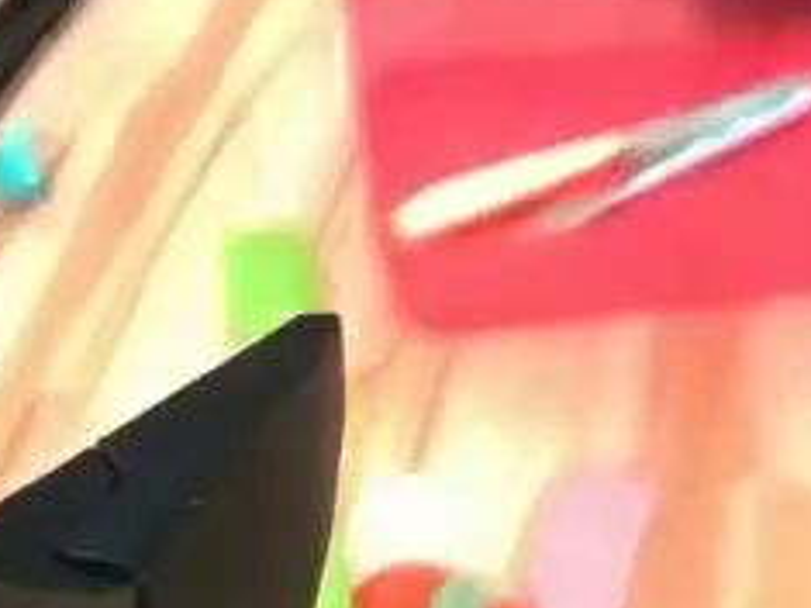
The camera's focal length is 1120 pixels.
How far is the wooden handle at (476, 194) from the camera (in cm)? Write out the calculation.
True span ~ 11.4 cm
Opposite edges: (391, 223), (627, 144)
Span in pixels = sqrt((627 - 391)**2 + (223 - 144)**2) = 249 px
Distance = focal length * true span / span in pixels = 1120 * 11.4 / 249 = 51.3 cm
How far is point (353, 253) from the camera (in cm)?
48.0
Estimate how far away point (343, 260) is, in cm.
47.6
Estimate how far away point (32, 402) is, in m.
0.42
